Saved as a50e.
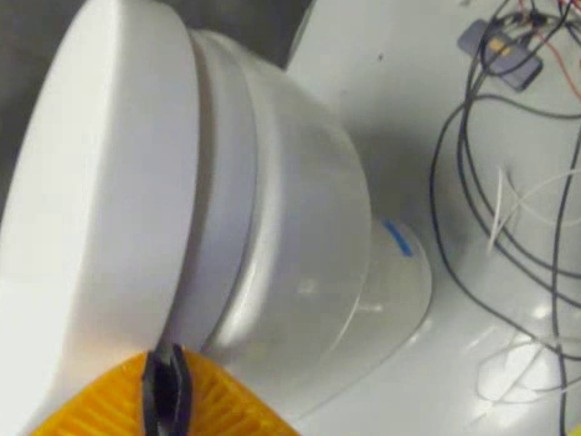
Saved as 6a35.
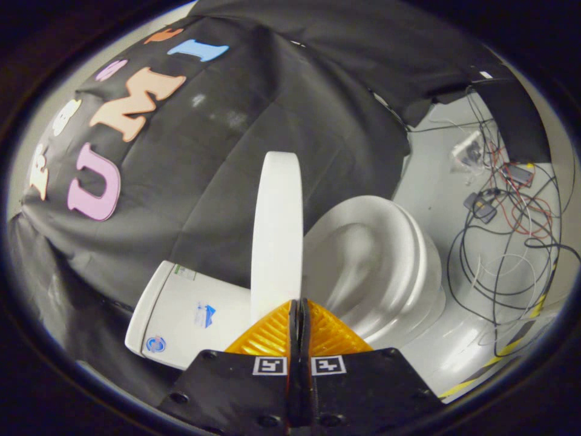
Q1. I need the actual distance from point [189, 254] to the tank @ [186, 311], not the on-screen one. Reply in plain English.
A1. A string stretched from point [189, 254] to the tank @ [186, 311] would measure 34.0 centimeters.

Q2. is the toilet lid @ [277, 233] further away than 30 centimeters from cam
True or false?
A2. false

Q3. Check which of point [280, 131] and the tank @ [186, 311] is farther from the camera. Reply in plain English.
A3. Between point [280, 131] and the tank @ [186, 311], the object deeper in the scene is point [280, 131].

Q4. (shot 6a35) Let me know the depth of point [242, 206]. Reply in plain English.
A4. The picture puts point [242, 206] at a depth of 69.2 centimeters.

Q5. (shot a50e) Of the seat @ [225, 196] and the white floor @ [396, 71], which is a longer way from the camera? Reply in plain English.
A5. When the seat @ [225, 196] and the white floor @ [396, 71] are compared by camera distance, the farther is the white floor.

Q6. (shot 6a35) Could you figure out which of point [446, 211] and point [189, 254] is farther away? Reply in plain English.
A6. For point [446, 211] versus point [189, 254], the deeper object is point [189, 254].

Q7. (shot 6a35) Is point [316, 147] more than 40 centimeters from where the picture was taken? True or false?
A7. true

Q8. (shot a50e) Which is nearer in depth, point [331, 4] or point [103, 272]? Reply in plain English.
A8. Of point [331, 4] and point [103, 272], the one in front from the camera's view is point [103, 272].

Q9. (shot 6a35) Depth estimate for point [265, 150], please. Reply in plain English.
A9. Point [265, 150] lies at roughly 68.1 centimeters from the camera.

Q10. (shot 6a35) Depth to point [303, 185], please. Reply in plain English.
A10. From the lens, point [303, 185] is about 73.3 centimeters away.

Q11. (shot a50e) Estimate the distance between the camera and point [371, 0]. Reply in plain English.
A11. Point [371, 0] is at a depth of 62.2 centimeters.

